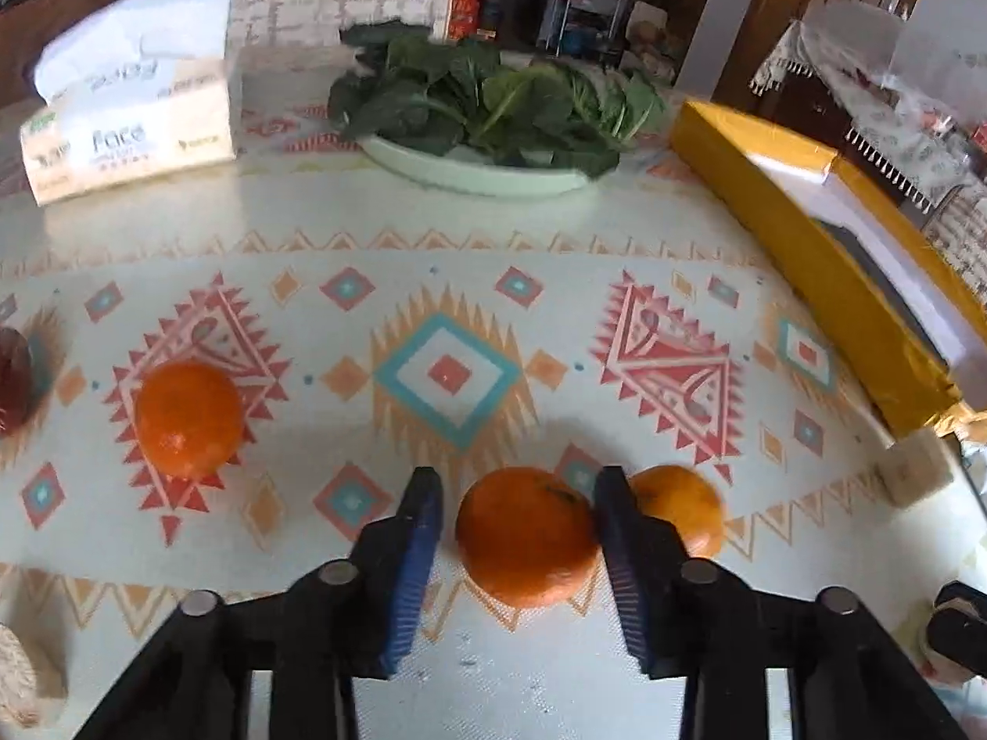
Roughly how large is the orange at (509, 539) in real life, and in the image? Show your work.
True span ≈ 3.4 cm
Edge pixels: (457, 547), (595, 526)
Apparent span = √((595 - 457)² + (547 - 526)²) = 140 px
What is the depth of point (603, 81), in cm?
25.8
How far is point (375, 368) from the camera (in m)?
0.160
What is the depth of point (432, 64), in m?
0.228
